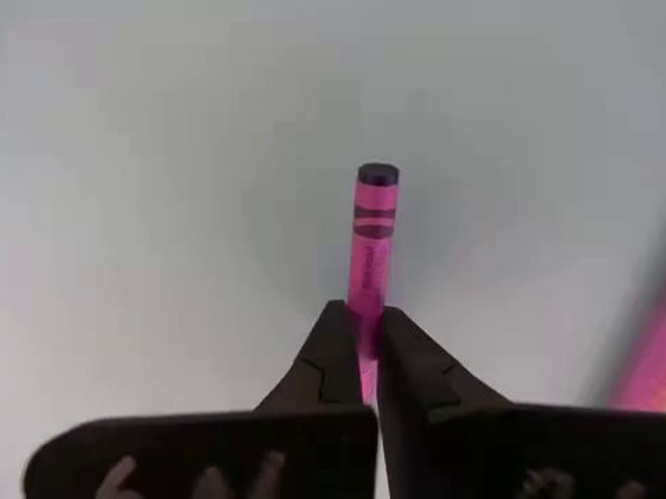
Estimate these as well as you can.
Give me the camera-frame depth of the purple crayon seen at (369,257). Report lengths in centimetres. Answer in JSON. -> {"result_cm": 9.5}
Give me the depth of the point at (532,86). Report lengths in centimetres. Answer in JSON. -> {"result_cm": 9.7}
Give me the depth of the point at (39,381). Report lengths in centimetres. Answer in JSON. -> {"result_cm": 12.7}
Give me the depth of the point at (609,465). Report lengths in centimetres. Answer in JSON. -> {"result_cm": 3.7}
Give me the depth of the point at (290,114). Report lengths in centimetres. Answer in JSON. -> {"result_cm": 10.0}
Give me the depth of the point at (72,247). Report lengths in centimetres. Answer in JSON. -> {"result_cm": 11.3}
